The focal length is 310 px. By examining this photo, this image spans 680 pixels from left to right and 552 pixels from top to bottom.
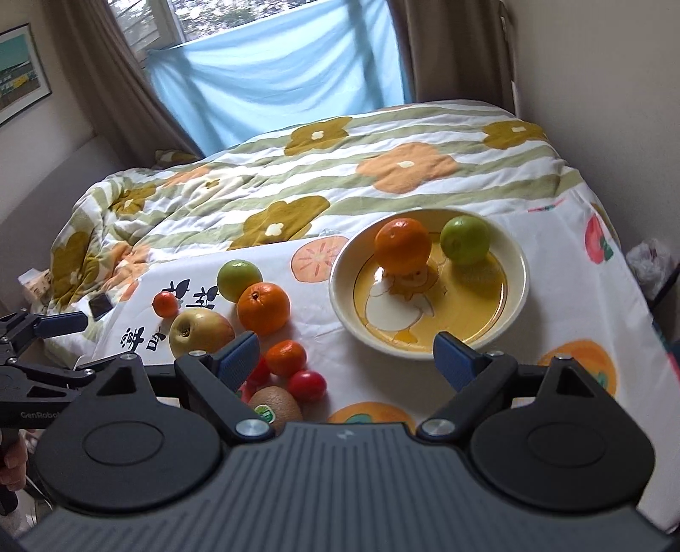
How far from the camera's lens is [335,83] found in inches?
56.40

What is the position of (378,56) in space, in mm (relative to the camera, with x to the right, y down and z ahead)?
(173, -1016, 1335)

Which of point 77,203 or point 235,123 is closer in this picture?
point 77,203

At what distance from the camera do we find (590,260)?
284mm

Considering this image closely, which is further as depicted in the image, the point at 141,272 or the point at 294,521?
the point at 141,272

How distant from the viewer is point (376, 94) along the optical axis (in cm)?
147.0

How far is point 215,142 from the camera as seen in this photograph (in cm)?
163.0

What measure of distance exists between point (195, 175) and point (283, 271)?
99.7 centimetres

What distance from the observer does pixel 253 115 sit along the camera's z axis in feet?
5.036

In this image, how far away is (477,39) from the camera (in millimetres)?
1077

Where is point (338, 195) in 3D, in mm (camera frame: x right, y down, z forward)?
(-15, -176, 845)

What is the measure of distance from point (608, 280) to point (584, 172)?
86.0cm

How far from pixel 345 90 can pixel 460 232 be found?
1.431 meters

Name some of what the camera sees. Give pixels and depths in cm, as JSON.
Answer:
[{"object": "orange fruit", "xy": [403, 245], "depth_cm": 31.4}, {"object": "green fruit", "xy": [464, 240], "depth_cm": 30.4}]

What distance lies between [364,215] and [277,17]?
4.012 ft

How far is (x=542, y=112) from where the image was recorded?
993 millimetres

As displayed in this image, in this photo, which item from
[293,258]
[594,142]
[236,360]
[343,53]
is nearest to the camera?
[236,360]

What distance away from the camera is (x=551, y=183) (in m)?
0.648
